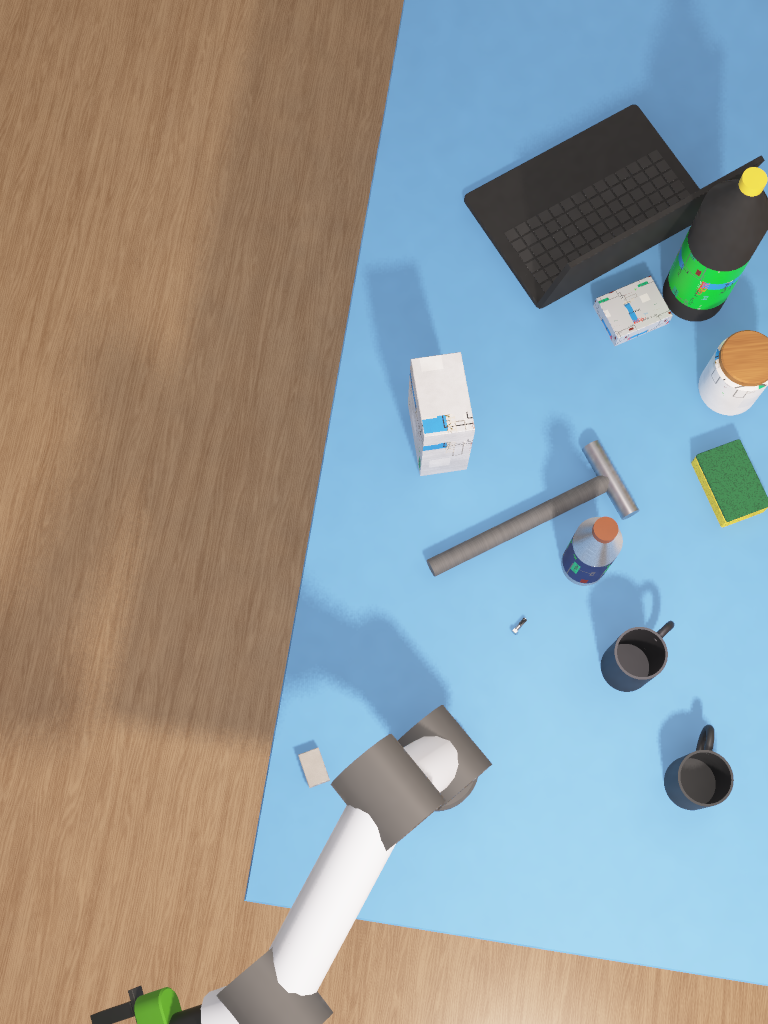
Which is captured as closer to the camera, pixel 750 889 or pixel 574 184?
pixel 750 889

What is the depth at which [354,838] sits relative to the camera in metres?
1.32

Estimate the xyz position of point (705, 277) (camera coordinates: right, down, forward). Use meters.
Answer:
(0.421, -0.307, 1.711)

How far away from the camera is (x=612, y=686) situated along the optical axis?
1687 millimetres

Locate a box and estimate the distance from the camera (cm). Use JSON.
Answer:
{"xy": [440, 413], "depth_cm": 162.4}

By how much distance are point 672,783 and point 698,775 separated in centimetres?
6.3

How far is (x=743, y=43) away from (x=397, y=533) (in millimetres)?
924

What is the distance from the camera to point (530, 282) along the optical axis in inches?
72.34

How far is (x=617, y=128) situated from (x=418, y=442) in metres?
0.59

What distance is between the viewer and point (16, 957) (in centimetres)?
218.4

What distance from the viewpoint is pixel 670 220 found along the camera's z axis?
5.675 feet

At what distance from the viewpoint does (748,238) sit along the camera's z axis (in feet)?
5.28

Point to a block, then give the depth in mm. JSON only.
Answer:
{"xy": [314, 767], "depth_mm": 1644}

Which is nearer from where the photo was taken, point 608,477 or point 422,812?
point 422,812

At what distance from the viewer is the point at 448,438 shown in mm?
1635

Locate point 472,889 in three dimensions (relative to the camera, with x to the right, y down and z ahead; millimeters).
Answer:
(110, 469, 1621)

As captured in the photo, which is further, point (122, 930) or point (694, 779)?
point (122, 930)

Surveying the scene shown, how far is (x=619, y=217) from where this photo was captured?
1.86 meters

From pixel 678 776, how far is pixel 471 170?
906 mm
